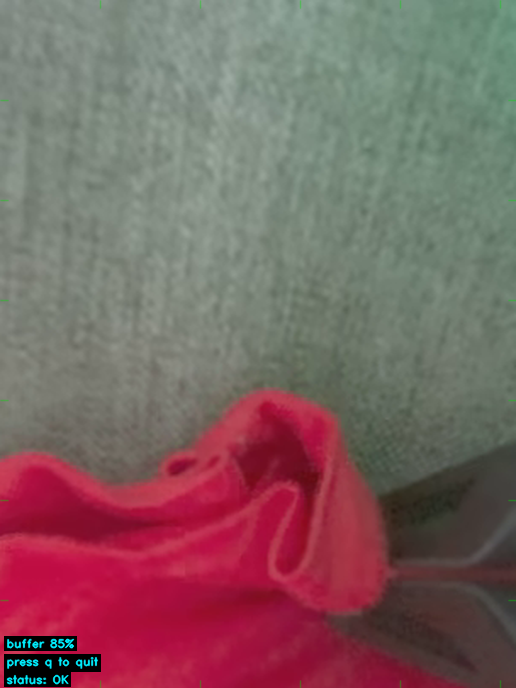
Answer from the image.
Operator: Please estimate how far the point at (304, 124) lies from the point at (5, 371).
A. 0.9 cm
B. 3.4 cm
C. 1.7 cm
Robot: B
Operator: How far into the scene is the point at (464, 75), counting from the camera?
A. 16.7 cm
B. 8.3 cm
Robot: B
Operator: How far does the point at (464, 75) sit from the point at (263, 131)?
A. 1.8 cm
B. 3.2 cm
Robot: A
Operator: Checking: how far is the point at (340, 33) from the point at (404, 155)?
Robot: 1.2 cm.
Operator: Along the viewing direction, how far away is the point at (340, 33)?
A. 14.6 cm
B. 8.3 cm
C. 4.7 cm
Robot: B
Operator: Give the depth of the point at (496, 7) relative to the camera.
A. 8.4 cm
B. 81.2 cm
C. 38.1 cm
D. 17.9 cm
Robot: A
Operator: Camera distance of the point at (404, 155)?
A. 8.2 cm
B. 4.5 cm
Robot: A
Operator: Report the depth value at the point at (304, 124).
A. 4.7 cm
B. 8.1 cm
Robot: B
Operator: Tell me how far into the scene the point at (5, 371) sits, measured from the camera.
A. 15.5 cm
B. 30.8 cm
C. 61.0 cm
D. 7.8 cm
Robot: D
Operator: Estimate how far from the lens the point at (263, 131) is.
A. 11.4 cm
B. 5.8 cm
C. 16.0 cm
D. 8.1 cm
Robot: D
